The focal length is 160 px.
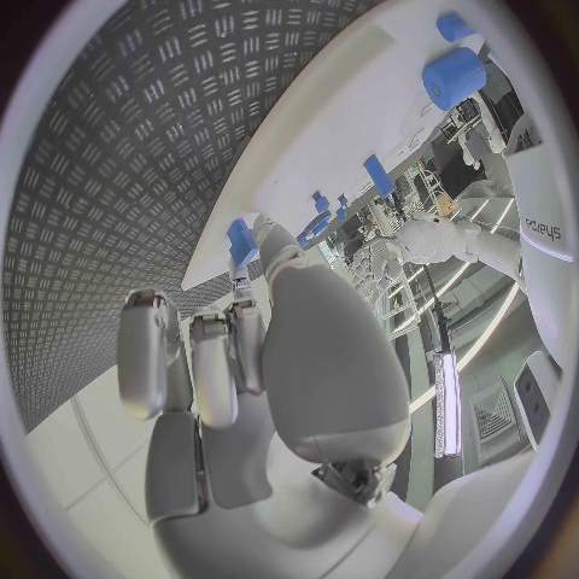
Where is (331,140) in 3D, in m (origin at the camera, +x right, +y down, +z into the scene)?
(0.027, -0.068, 0.075)

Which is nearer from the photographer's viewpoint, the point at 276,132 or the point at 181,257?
the point at 276,132

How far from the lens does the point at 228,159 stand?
0.239 feet

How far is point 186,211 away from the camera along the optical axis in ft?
0.27

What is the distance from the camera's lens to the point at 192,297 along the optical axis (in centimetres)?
20.9

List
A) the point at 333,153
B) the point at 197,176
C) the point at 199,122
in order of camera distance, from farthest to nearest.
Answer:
the point at 333,153
the point at 197,176
the point at 199,122

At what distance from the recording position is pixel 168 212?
73mm

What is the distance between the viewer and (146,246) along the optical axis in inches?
3.07

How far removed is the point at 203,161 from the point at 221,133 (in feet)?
0.05

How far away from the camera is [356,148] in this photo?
98 millimetres

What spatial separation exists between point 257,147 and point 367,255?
1.202ft

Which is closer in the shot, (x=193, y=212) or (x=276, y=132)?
(x=276, y=132)

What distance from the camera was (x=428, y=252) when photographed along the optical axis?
29.9 centimetres

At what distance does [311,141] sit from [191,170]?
6.1 centimetres

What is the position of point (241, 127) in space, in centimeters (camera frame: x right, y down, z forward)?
(-2.0, -6.1, 6.1)

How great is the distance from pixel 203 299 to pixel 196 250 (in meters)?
0.16

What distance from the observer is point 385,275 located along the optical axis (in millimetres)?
343

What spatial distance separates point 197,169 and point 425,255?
45.7 centimetres

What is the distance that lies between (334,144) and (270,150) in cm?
4.2

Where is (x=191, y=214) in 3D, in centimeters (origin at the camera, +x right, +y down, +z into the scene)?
(-5.7, -3.7, 8.7)

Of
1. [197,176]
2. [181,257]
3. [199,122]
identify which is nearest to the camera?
[199,122]

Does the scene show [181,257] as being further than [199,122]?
Yes

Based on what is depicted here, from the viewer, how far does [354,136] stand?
3.23 inches
